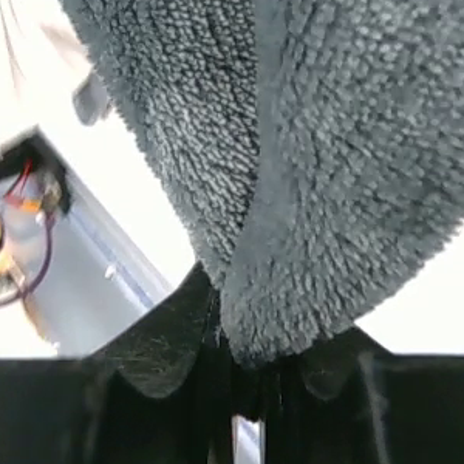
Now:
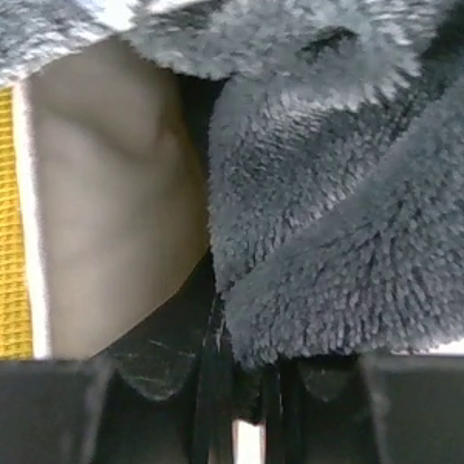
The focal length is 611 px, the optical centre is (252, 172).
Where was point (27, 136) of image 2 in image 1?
out of view
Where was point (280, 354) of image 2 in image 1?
on the gripper
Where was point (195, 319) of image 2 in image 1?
on the gripper
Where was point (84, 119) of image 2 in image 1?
out of view
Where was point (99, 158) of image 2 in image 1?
out of view
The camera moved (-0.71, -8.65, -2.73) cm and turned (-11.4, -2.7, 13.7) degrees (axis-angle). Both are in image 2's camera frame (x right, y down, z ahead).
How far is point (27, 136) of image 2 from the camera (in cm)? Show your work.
In image 1: out of view, so can't triangulate
Depth by eye ≈ 11.5 cm
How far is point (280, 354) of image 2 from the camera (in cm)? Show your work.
In image 1: it moves with the camera, so can't triangulate
Depth by eye ≈ 8.0 cm
